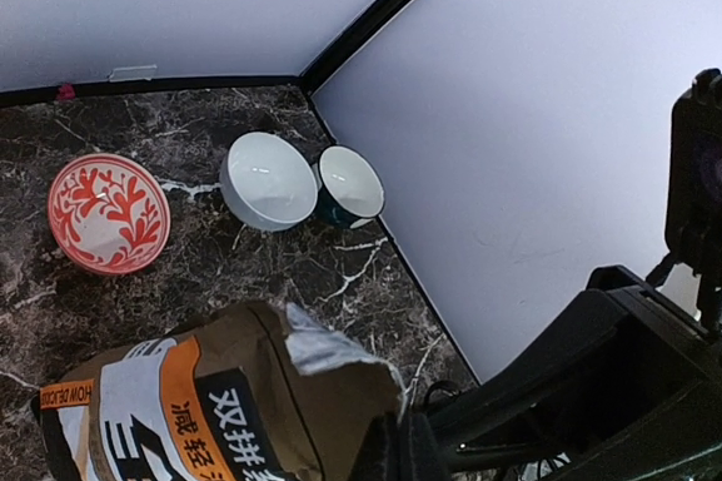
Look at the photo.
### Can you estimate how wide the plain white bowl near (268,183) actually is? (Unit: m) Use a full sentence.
The width of the plain white bowl near (268,183) is 0.113 m.

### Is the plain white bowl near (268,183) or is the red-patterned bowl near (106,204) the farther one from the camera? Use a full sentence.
Of the plain white bowl near (268,183) and the red-patterned bowl near (106,204), the one sitting further away is the plain white bowl.

